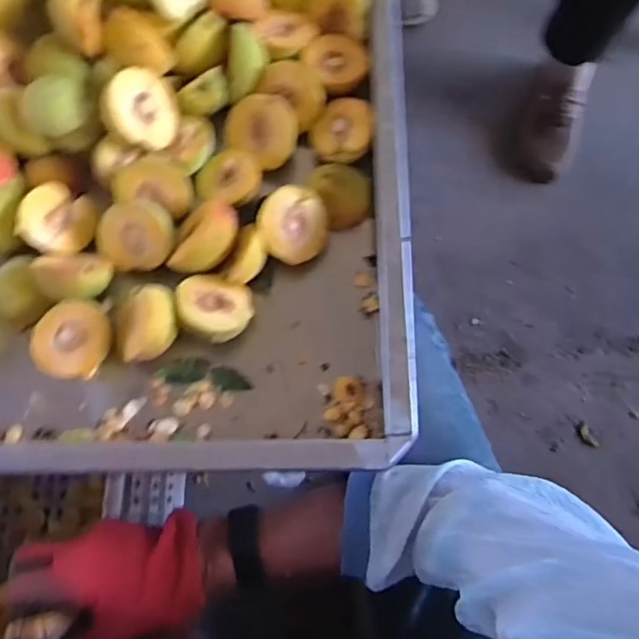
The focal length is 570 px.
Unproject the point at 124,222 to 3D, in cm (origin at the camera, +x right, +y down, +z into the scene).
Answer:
(-16.5, -8.2, 48.5)

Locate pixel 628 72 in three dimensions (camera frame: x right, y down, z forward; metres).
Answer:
(0.605, -0.483, 1.119)

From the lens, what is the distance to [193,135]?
20.45 inches

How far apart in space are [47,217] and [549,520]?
0.455 meters

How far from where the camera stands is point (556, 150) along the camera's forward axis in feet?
3.030

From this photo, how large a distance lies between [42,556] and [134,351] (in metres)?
0.161

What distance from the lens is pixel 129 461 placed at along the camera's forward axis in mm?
425

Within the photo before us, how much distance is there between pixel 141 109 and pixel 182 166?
0.187ft

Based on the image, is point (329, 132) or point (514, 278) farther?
point (514, 278)

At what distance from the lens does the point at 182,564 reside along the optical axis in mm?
435

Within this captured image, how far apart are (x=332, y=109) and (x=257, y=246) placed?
153 millimetres

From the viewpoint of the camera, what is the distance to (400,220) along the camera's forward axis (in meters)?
0.468

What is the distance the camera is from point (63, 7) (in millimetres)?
477

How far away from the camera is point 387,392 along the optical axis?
0.424m

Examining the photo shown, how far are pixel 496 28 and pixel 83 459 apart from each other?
1499 millimetres

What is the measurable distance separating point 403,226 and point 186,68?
253 mm

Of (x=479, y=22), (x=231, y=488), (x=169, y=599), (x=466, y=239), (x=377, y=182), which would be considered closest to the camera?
(x=169, y=599)

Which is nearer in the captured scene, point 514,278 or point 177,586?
point 177,586

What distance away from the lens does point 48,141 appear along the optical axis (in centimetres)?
50.6

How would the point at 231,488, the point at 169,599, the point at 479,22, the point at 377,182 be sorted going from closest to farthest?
the point at 169,599, the point at 377,182, the point at 231,488, the point at 479,22

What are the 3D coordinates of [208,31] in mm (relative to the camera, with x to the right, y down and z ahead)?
(-100, -261, 518)

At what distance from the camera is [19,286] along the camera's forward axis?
47.3 centimetres

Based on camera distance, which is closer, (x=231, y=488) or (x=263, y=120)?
(x=263, y=120)
